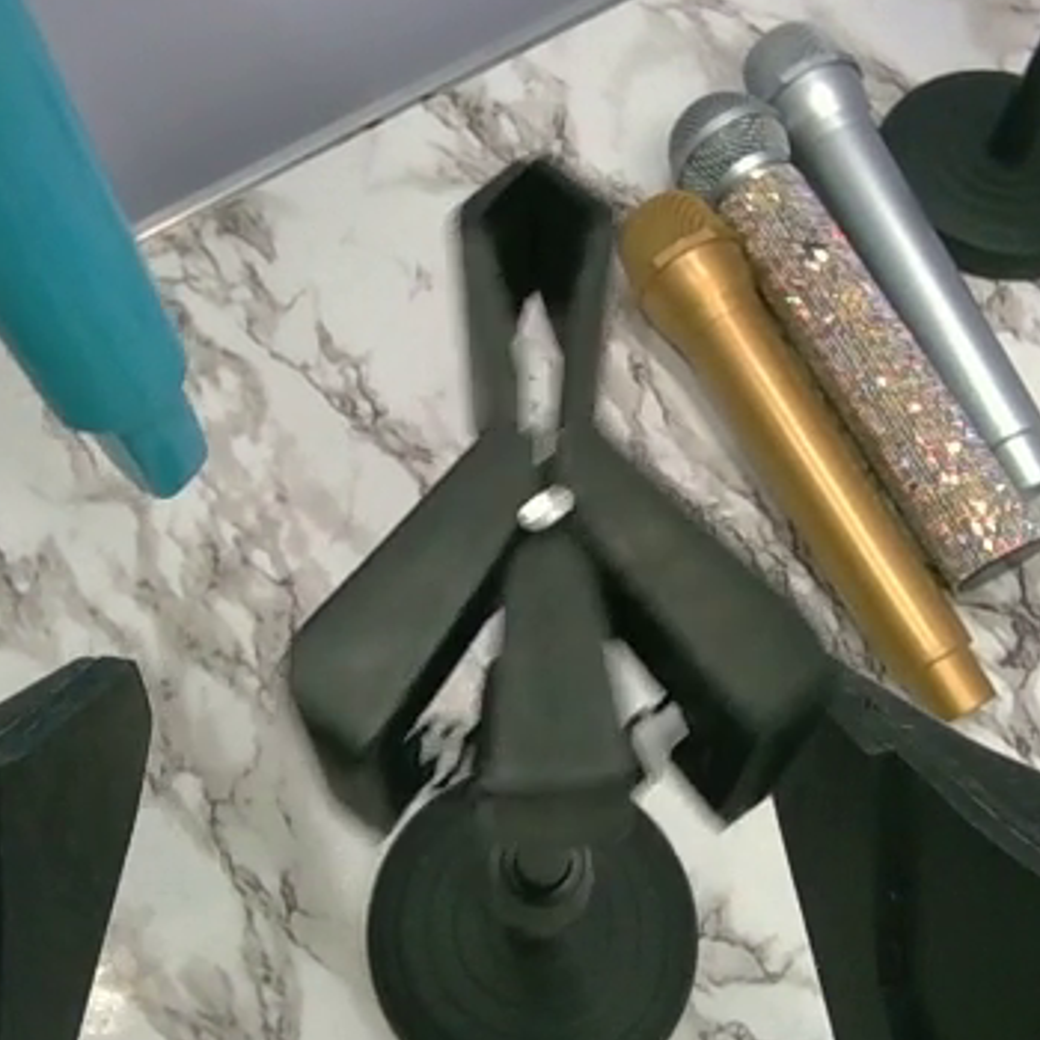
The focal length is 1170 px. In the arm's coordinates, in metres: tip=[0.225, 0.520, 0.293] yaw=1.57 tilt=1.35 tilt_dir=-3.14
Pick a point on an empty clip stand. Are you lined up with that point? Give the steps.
Empty clip stand: pixel (530, 955)
Going straight down, the gripper lands at: (453, 683)
Gap right in the picture ≈ 0.013 m
Gap up in the picture ≈ 0.000 m
Picture right, in the arm's axes = (cos(yaw), sin(yaw)) = (cos(1.57), sin(1.57)) = (0.001, 1.000)
Picture up, in the arm's axes = (-sin(yaw), cos(yaw)) = (-1.000, 0.001)
Move = gap right × picture right + gap up × picture up = 0.013 × (0.001, 1.000) + 0.000 × (-1.000, 0.001) = (0.000, 0.013) m
Goal = tip + move = (0.225, 0.520) + (0.000, 0.013) = (0.225, 0.533) m
Length of the move = √(0.000² + 0.013²) = 0.013 m
Lined up (within 0.02 m)? 0.013 < 0.02, so yes
